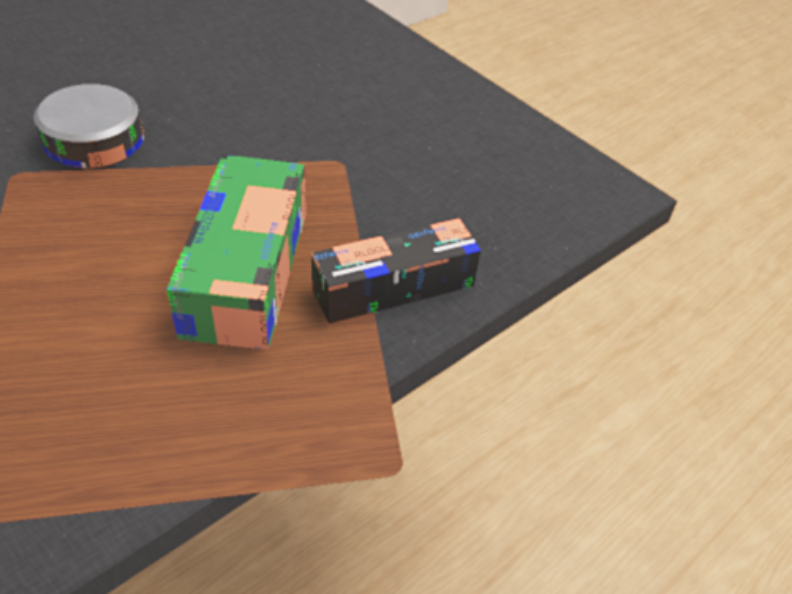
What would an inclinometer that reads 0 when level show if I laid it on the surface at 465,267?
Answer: roughly 90°
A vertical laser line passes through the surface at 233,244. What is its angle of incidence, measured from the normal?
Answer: roughly 0°
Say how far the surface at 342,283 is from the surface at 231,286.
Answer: roughly 0.08 m
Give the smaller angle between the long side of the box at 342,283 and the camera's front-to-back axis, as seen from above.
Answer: roughly 64°
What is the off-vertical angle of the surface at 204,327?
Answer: roughly 0°
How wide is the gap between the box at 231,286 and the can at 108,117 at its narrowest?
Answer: roughly 0.11 m
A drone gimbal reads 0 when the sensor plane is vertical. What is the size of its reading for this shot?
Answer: roughly 46°
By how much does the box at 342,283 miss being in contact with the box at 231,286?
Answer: roughly 0.02 m
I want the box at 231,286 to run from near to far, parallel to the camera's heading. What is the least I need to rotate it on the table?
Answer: roughly 2°
